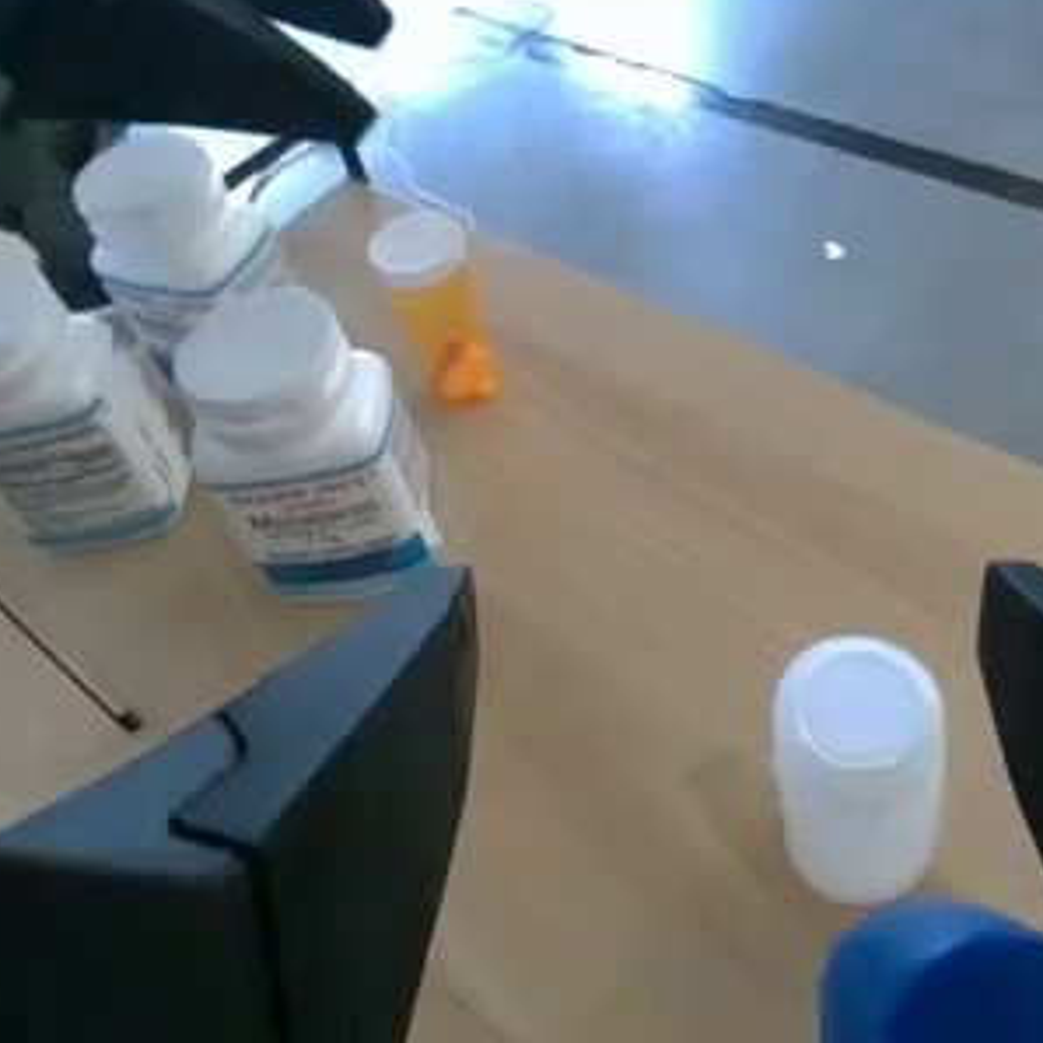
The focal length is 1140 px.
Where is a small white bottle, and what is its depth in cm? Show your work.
Pixel: (859, 764)
Endpoints: (771, 771), (946, 771)
Size in pixels = 946 - 771 = 175 px
True size ≈ 3.3 cm
Depth = focal length · true size / size in pixels = 1140 · 3.3 / 175 = 21.5 cm
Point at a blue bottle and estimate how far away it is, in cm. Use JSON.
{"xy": [967, 985], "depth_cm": 14.9}
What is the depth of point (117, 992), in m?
0.045
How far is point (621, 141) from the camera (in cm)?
214.5
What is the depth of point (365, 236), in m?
0.424
